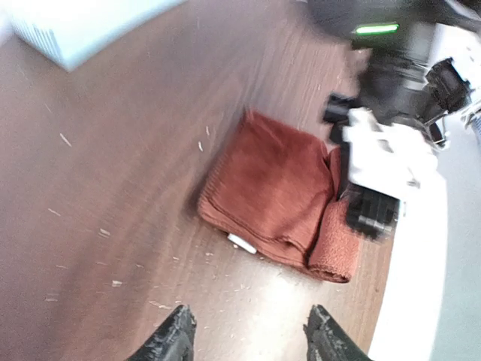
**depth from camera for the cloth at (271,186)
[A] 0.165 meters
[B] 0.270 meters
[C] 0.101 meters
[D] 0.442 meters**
[B] 0.270 meters

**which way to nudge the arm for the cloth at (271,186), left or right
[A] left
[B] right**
[B] right

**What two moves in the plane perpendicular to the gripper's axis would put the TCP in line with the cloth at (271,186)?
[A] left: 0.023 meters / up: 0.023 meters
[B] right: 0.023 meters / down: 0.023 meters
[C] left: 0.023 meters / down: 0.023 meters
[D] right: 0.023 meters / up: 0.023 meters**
[B] right: 0.023 meters / down: 0.023 meters

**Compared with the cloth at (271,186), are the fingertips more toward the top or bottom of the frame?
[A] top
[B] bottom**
[B] bottom

